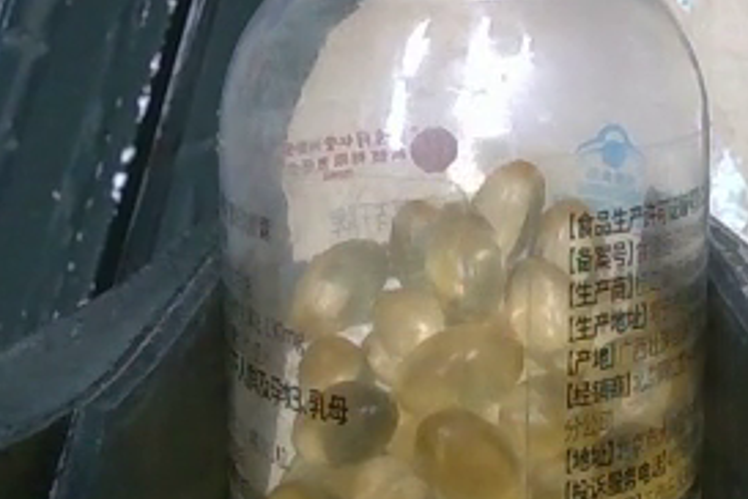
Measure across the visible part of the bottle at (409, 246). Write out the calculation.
Physical size ≈ 4.7 cm
Opposite edges: (226, 246), (705, 246)
Apparent size = 705 - 226 = 479 px
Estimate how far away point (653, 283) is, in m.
0.10
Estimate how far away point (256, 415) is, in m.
0.10
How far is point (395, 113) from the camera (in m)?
0.10
